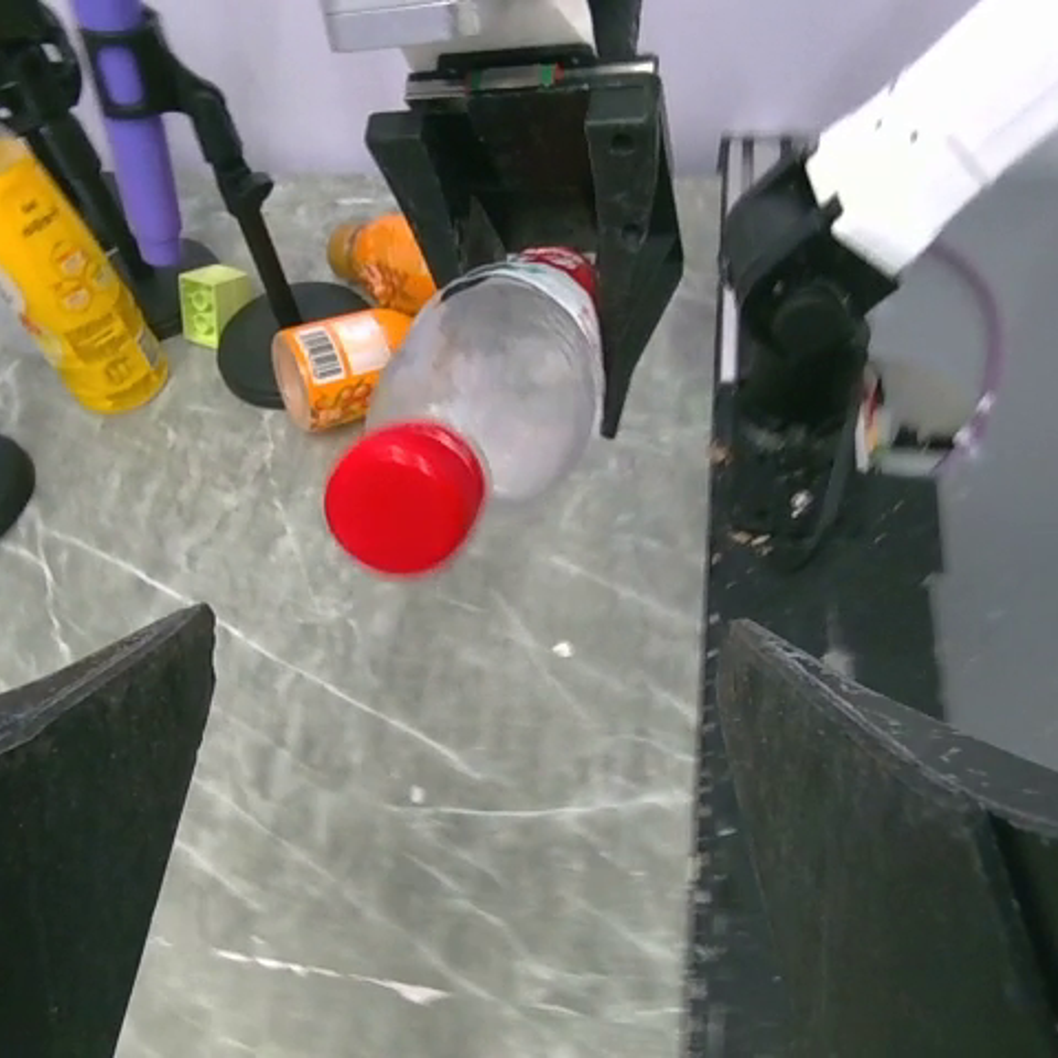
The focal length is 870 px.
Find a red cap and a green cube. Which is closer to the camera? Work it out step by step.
Red cap: pixel (406, 486), depth ~ 17.4 cm
Green cube: pixel (217, 292), depth ~ 60.4 cm
Depths: 17.4 < 60.4
Answer: red cap
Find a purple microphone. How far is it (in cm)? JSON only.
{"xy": [137, 137], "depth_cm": 46.1}
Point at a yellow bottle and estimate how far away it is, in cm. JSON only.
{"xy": [78, 309], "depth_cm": 52.5}
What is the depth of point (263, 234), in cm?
53.0
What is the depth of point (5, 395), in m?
0.617
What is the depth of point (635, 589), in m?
0.476
